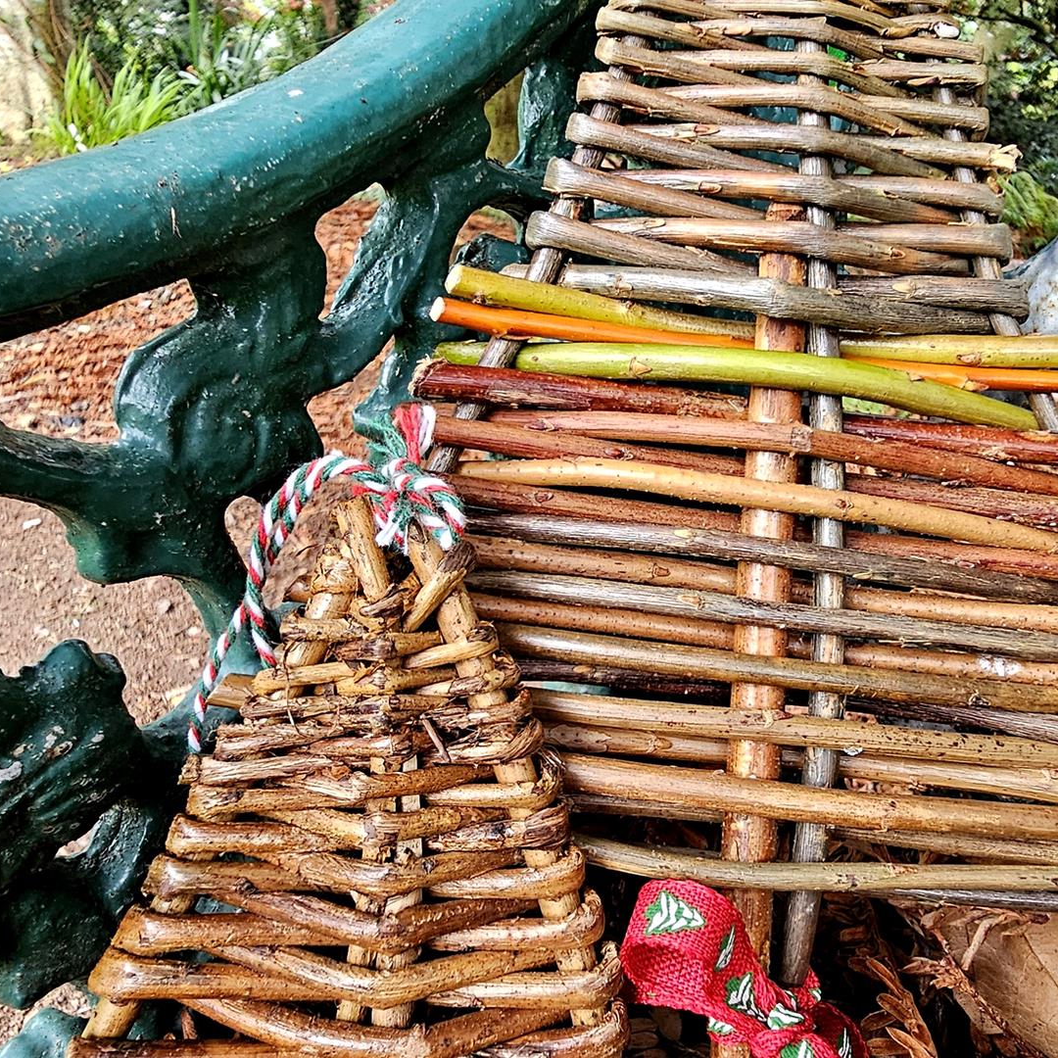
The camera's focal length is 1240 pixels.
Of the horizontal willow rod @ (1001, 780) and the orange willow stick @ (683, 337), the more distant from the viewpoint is the orange willow stick.
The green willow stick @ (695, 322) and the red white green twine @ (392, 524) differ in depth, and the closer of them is the red white green twine.
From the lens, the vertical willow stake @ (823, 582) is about 0.448 m away.
